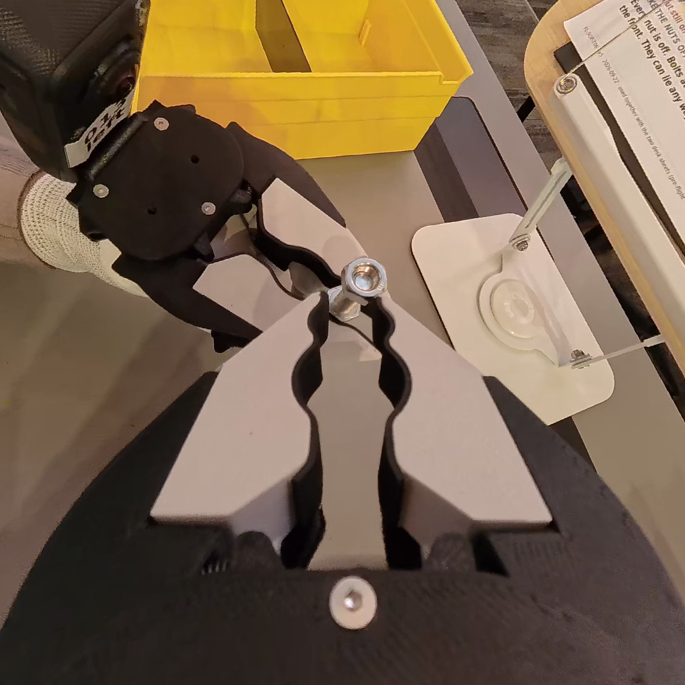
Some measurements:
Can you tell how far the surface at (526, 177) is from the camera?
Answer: Looks like 47.4 centimeters.
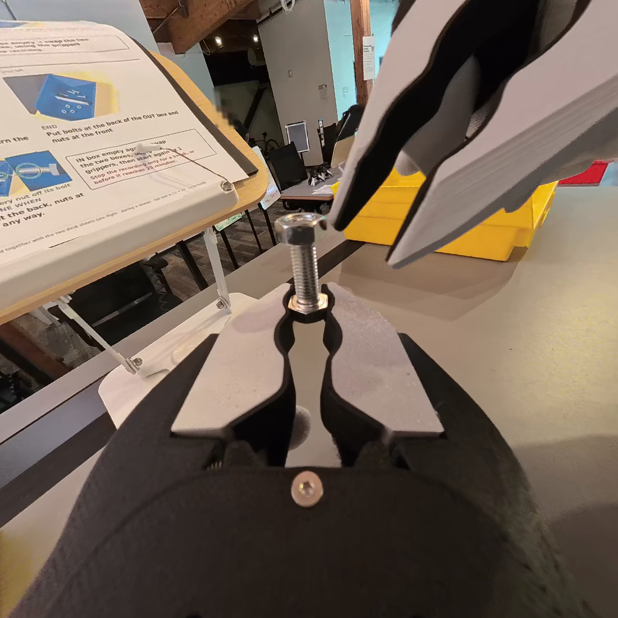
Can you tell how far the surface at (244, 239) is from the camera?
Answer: Looks like 399.2 centimeters.
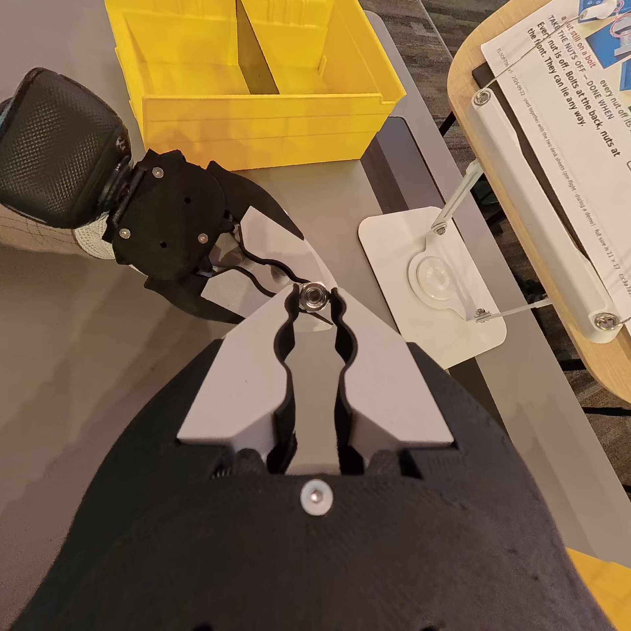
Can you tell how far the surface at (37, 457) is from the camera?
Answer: Looks like 21.8 centimeters.
